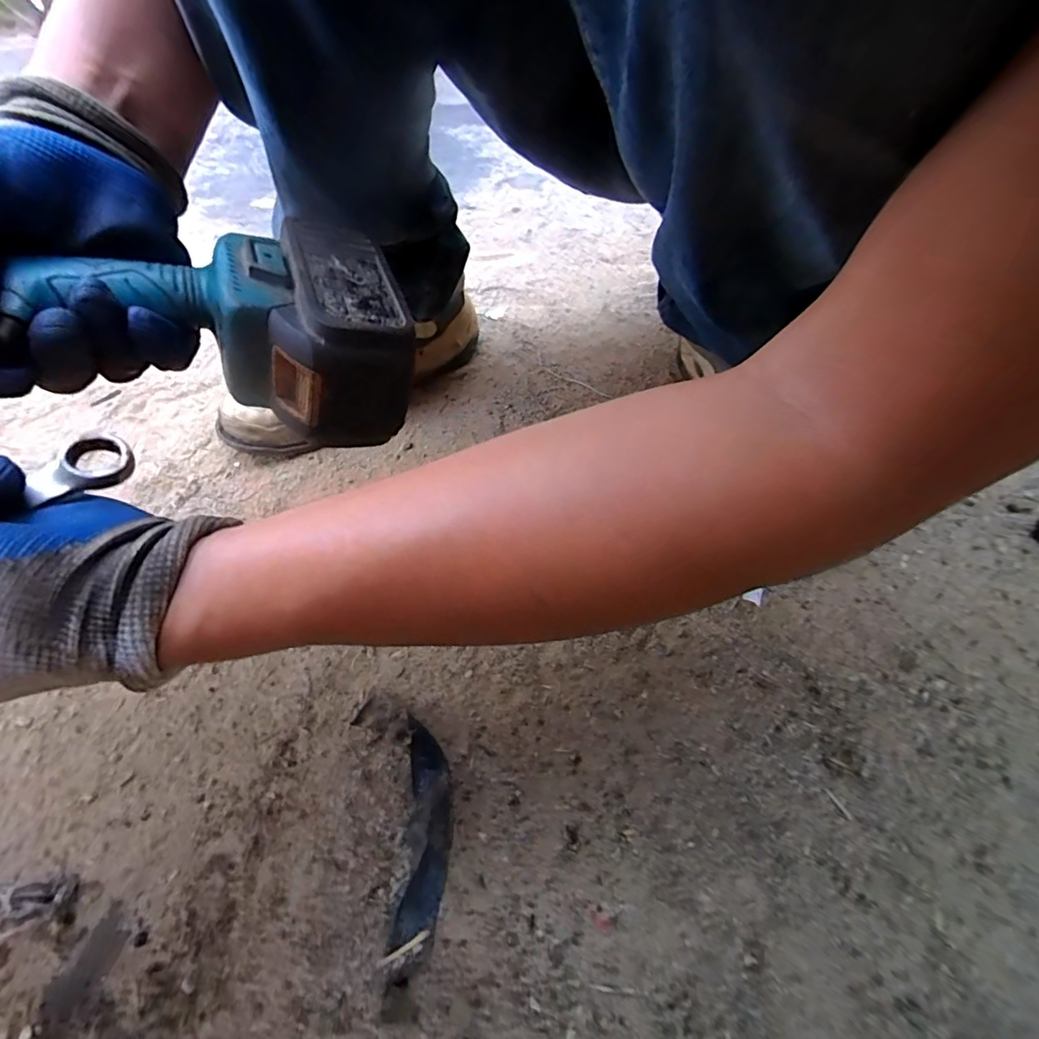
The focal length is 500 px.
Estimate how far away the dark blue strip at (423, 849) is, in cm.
22.8
